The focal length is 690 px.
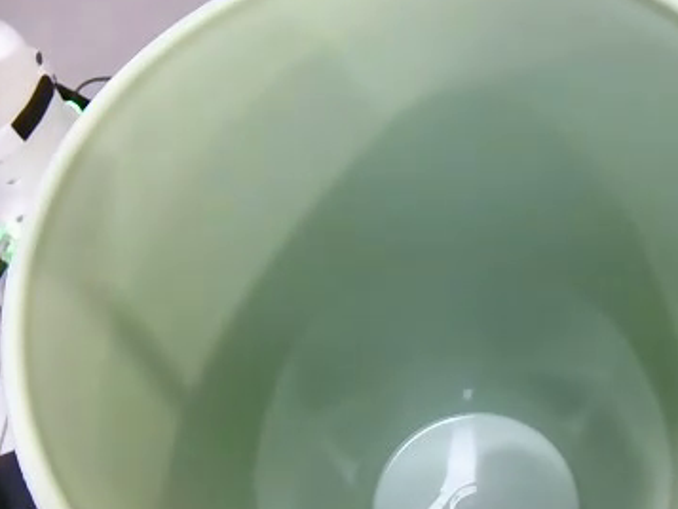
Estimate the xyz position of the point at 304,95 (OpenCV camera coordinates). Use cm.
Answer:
(-0.6, -2.7, 11.8)

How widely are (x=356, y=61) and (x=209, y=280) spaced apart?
0.05 m

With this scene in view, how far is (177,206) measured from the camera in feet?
0.38

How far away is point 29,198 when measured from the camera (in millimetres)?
573

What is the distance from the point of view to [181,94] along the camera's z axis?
0.355ft

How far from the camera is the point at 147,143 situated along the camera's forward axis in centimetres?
10.7

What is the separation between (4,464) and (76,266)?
1.882 ft

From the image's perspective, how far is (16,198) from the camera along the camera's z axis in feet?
1.86

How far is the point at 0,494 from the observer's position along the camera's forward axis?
561 mm

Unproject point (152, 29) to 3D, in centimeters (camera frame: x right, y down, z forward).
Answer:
(-55.6, -64.5, 189.5)

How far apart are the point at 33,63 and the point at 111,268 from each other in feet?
1.63

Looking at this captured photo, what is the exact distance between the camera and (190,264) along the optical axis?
120 mm

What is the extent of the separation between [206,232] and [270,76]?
0.03 metres

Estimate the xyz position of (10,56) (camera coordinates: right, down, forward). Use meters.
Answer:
(-0.261, -0.151, 0.484)

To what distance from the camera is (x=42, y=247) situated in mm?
94

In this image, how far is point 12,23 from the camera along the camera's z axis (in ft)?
6.67
